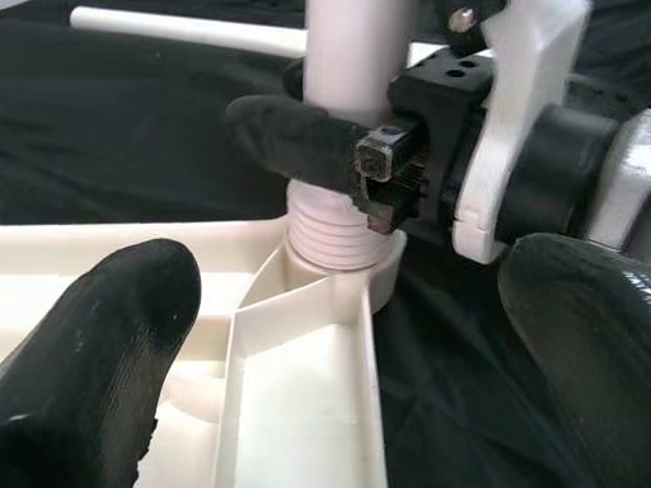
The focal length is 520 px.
1. Need depth of point [315, 40] from the camera. Use millimetres. Leave out the unit.
179
2. How far away from the viewer does point [174, 108] sit, in millimetres? Leave out the unit.
375
3. What is the depth value of point [345, 169], in millimetres? Leave out the unit.
173
